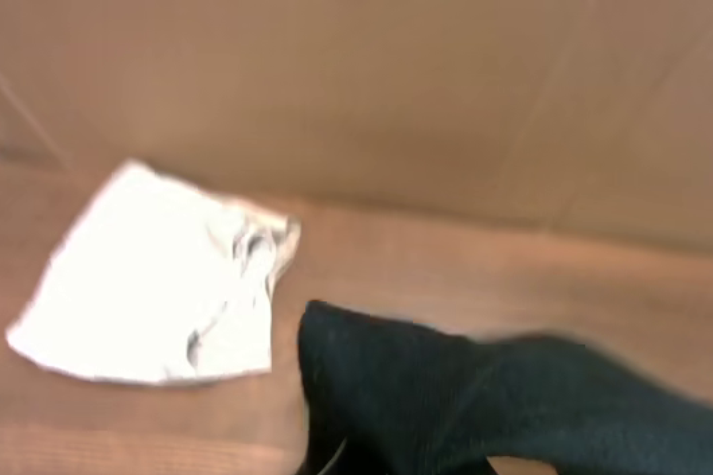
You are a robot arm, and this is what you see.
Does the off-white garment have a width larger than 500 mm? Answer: no
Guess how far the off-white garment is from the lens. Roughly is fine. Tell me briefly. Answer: Depth: 558 mm.
